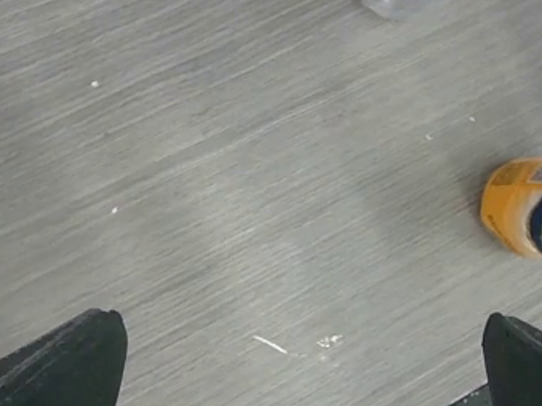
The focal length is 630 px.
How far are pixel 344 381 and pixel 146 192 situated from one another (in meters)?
0.174

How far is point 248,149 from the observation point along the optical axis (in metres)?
0.388

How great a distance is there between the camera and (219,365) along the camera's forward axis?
1.269 ft

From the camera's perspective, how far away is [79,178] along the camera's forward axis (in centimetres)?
37.0

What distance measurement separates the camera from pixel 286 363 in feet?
1.298

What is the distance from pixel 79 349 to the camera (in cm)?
12.4

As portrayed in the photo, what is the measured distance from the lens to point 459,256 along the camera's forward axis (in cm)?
41.8

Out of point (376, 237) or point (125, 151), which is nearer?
point (125, 151)

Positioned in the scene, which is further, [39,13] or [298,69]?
[298,69]

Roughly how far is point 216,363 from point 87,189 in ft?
0.426

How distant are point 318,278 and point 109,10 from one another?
0.201 metres

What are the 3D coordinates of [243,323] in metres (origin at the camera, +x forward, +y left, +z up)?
(0.389, 0.017, -0.075)

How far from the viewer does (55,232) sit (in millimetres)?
368

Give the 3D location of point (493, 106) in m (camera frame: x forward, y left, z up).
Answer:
(0.421, -0.151, 0.066)

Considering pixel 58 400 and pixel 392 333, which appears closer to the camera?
pixel 58 400

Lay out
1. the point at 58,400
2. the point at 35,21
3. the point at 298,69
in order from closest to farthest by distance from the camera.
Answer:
the point at 58,400
the point at 35,21
the point at 298,69

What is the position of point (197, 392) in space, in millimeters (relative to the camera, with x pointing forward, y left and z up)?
(384, 45, -117)

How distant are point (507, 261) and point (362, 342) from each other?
119mm

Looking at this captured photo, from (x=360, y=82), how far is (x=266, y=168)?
8.2cm

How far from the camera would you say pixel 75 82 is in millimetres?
368

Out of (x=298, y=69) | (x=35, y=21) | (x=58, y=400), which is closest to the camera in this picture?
(x=58, y=400)

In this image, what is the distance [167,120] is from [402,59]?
15.5 cm

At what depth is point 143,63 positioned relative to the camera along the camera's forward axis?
0.375 m
